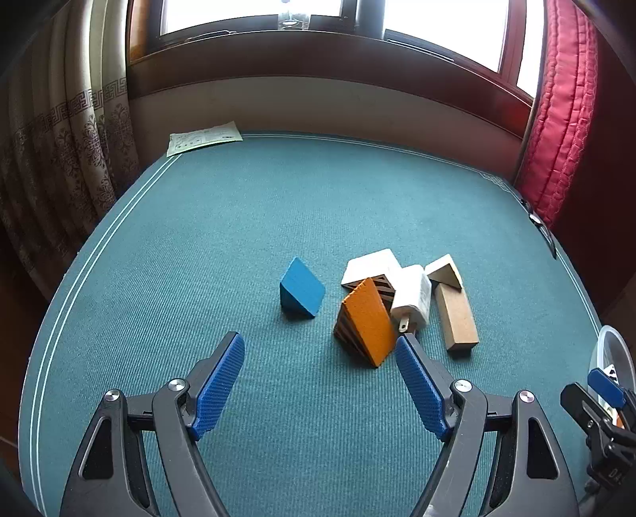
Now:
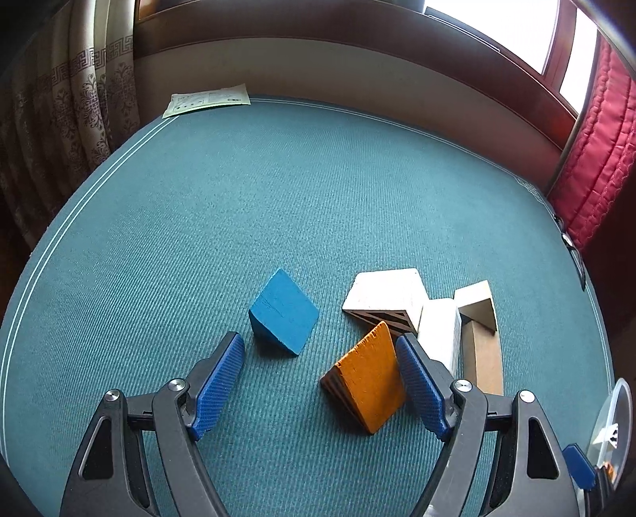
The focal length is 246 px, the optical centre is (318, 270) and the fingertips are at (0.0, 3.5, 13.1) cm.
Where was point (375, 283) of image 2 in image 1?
[361, 263]
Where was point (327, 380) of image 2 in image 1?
[338, 325]
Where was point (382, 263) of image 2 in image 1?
[366, 252]
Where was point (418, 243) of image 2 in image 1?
[392, 236]
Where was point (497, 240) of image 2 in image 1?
[463, 226]
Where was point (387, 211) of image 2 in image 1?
[366, 216]
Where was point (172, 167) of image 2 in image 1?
[189, 197]
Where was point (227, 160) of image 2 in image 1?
[236, 189]
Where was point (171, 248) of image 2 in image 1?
[206, 257]
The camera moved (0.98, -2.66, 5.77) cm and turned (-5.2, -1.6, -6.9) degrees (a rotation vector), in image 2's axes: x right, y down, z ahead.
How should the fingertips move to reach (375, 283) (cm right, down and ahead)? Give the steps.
Match in image 1: (361, 263)
Lens distortion: small
With the camera's turn undone = (361, 263) rotated by (5.2, 1.6, 6.9) degrees = (370, 246)
Disparity in y = 246 - 283 = -37 px
Pixels from centre = 246 - 270 = -24 px
Depth = (focal length * move down - pixels from centre * move ahead) / disparity = (246 * (-2.66) - (-24) * 5.77) / (-37) = (-654.36 - (-138.48)) / (-37) = -515.88 / (-37) = 13.9 cm
Right of the camera = (x - centre x) * depth / focal length = (375 - 318) * 13.9 / 246 = 3.2 cm
Down from the camera = (y - centre y) * depth / focal length = (283 - 270) * 13.9 / 246 = 0.7 cm
Offset = (right, down, depth) - fingertips = (3.2, 0.7, 13.9) - (0.0, 3.5, 13.1) = (3.2, -2.8, 0.8) cm
If I closed now, would that point be between the fingertips? no
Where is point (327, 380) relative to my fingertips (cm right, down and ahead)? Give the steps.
Match in image 1: (338, 325)
Lens distortion: small
With the camera's turn undone = (338, 325) rotated by (5.2, 1.6, 6.9) degrees = (339, 304)
Disparity in y = 304 - 380 = -76 px
Pixels from centre = 304 - 270 = 34 px
Depth = (focal length * move down - pixels from centre * move ahead) / disparity = (246 * (-2.66) - 34 * 5.77) / (-76) = (-654.36 - 196.18) / (-76) = -850.54 / (-76) = 11.2 cm
Right of the camera ≈ 0.5 cm
Down from the camera ≈ 5.4 cm
Offset = (right, down, depth) - fingertips = (0.5, 5.4, 11.2) - (0.0, 3.5, 13.1) = (0.5, 1.9, -1.9) cm
If I closed now, would that point be between the fingertips? maybe
